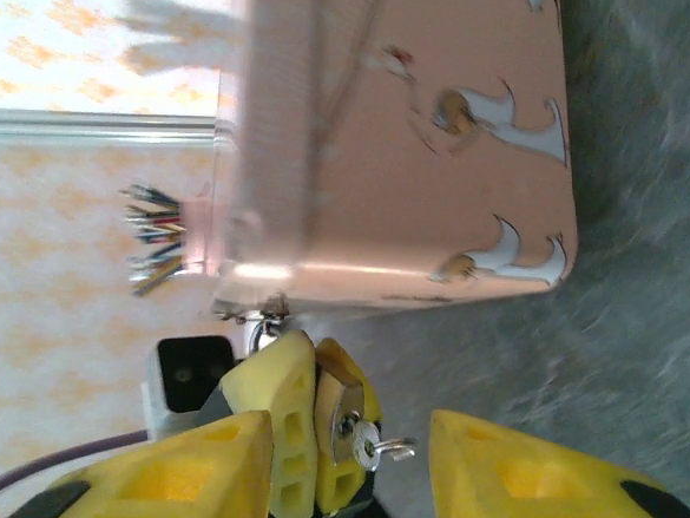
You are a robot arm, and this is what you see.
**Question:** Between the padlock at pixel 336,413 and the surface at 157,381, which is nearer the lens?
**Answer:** the padlock at pixel 336,413

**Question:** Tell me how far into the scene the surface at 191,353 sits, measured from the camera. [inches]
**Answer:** around 9.4 inches

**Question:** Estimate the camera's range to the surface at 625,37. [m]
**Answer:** around 0.125 metres

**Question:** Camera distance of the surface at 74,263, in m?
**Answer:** around 0.693 metres

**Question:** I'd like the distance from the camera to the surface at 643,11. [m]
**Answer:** around 0.120 metres

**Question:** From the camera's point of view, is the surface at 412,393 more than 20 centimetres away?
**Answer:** yes

